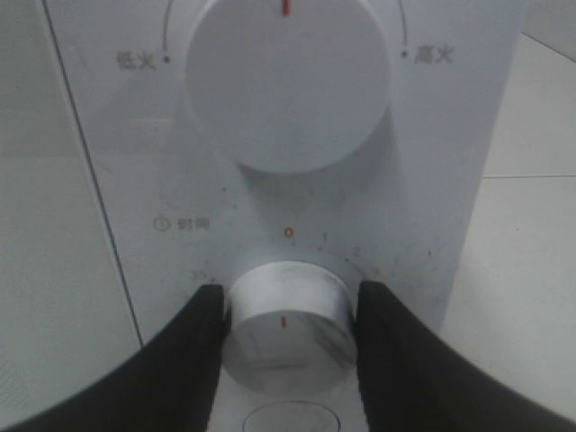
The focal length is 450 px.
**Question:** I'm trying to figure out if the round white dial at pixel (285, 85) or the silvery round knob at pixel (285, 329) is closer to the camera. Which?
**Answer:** round white dial

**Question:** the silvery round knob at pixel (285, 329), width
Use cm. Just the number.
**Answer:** 3.1

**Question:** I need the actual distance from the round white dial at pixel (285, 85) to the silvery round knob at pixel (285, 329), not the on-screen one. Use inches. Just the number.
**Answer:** 2.5

